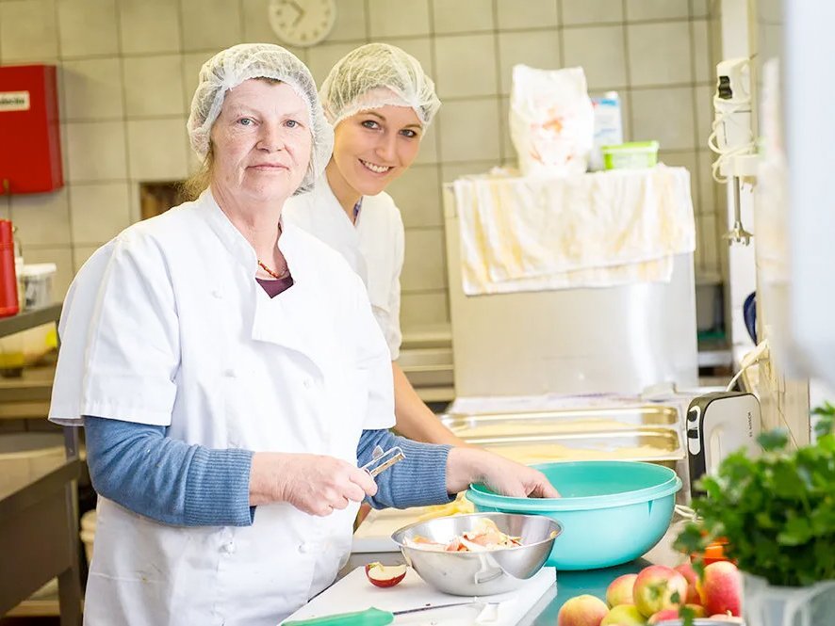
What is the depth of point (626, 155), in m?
3.096
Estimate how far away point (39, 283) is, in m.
3.074
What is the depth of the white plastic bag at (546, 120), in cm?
308.0
